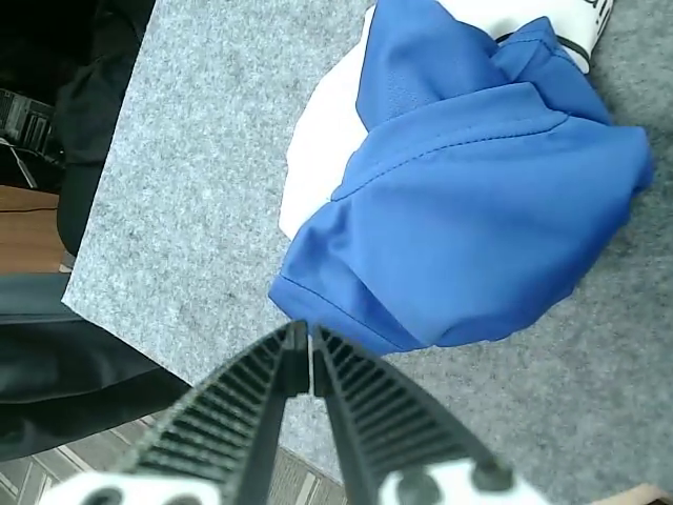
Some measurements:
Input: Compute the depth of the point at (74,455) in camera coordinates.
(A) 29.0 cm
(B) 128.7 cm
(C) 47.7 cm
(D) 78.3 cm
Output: (B)
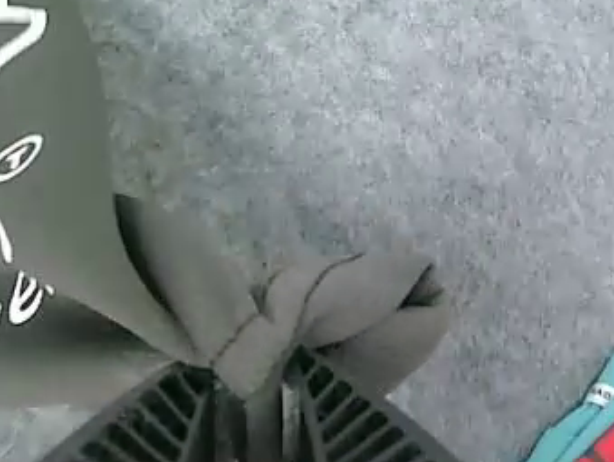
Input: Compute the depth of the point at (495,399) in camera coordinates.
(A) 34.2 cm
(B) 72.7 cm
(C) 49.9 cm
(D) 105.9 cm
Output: (A)
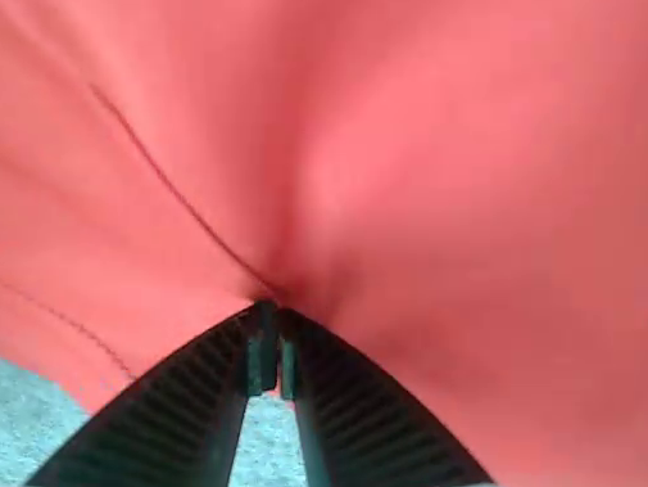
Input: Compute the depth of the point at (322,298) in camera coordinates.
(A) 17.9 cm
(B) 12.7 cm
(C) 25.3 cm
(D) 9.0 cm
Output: (B)
